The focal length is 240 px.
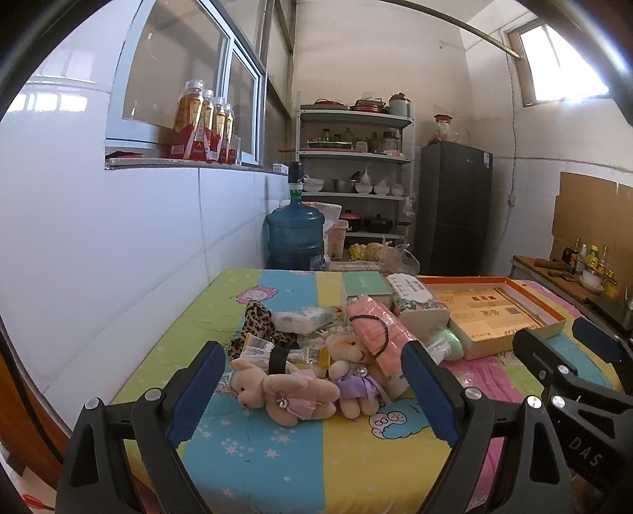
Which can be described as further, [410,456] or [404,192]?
[404,192]

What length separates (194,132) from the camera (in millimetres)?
373

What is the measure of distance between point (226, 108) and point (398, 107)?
1771mm

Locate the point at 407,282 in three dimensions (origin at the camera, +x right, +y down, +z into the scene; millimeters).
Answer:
(154, 10, 381)

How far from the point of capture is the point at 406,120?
1.660 m

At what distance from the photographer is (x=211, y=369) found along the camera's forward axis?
0.305ft

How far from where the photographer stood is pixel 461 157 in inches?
60.86

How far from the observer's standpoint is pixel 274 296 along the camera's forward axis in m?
0.464

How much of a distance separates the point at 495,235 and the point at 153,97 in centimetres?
253.2

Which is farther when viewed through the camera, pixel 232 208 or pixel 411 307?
pixel 232 208

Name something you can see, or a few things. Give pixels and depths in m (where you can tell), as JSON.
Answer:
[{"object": "white tiled wall", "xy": [99, 237]}, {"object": "dark fridge", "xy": [455, 206], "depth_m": 1.721}, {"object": "green box", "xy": [366, 287], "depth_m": 0.349}, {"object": "striped bedspread", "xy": [356, 455], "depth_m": 0.172}, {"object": "blue water jug", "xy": [295, 237]}, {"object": "beige plush rabbit", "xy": [283, 392], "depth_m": 0.202}]

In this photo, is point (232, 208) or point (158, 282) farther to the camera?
point (232, 208)

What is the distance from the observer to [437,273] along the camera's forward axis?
6.400 feet

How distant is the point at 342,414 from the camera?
0.720 feet

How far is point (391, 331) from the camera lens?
0.252 m

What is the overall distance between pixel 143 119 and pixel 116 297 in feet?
1.138

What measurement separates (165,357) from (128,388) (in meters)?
0.077

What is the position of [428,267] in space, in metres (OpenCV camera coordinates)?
(0.997, -0.083, 1.962)
